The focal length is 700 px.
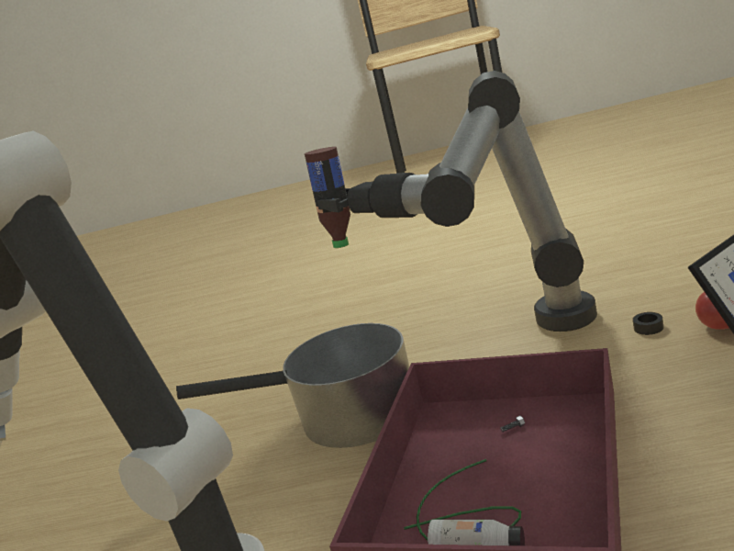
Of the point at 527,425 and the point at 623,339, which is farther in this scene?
the point at 623,339

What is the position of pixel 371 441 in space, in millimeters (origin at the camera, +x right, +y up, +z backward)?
(6, -254, -1081)

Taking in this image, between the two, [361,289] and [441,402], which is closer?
[441,402]

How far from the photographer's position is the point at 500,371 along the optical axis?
1.081 m

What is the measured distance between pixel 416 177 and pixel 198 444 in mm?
561

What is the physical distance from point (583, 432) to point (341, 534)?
0.379 metres

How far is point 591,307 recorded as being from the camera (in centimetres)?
124.9

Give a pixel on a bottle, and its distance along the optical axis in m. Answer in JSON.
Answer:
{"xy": [330, 189], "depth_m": 1.242}

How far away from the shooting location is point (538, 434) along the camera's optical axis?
992 mm

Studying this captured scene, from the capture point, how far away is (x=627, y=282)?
1377mm

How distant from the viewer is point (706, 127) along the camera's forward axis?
2.286 m

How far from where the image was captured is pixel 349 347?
1.237 meters

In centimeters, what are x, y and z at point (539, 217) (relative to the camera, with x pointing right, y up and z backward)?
(29.4, 10.0, -120.3)

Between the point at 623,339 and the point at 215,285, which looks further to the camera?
the point at 215,285

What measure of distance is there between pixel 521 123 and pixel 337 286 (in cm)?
73.5

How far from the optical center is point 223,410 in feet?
4.261

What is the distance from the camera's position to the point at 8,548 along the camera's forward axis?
1.057 metres

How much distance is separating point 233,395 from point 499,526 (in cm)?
68.9
